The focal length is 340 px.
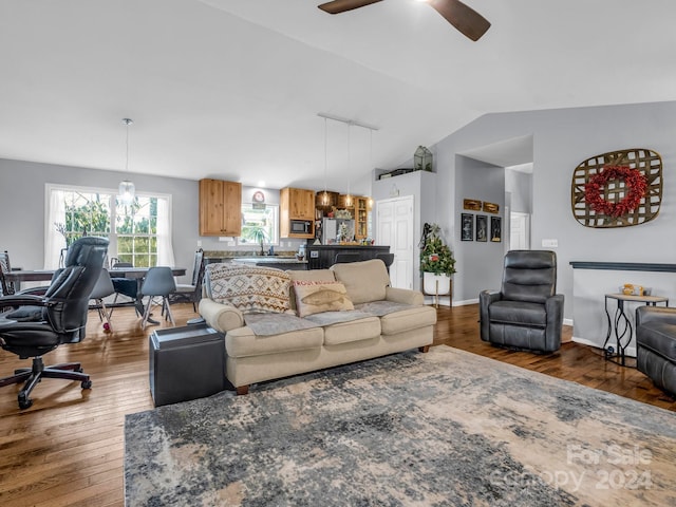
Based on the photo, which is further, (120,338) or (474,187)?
(474,187)

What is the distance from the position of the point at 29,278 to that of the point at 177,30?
10.3 feet

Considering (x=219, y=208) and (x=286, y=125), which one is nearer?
(x=286, y=125)

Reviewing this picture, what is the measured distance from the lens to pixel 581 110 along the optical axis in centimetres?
463

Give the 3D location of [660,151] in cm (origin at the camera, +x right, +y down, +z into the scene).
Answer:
(378, -119, 402)

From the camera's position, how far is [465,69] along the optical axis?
3869 millimetres

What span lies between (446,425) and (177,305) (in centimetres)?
563

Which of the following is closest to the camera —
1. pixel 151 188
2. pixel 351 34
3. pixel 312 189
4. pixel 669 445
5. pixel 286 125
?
pixel 669 445

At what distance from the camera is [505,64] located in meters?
3.62

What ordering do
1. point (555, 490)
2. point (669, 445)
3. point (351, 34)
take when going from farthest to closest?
point (351, 34) → point (669, 445) → point (555, 490)

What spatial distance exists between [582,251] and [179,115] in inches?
225

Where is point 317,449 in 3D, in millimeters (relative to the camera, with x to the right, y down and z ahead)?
(-107, 1018, 1780)

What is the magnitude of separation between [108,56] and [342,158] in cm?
407

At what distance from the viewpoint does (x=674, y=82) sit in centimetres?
338

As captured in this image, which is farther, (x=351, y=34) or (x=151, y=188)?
(x=151, y=188)

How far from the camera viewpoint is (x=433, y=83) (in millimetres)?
4430

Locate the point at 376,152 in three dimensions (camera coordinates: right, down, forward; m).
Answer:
(0.76, -1.98, 6.73)

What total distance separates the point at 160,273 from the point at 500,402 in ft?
13.5

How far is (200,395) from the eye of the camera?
2.41m

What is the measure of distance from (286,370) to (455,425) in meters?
1.24

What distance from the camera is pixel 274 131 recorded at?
536cm

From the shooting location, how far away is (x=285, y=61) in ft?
13.0

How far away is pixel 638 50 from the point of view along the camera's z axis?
2.87 m
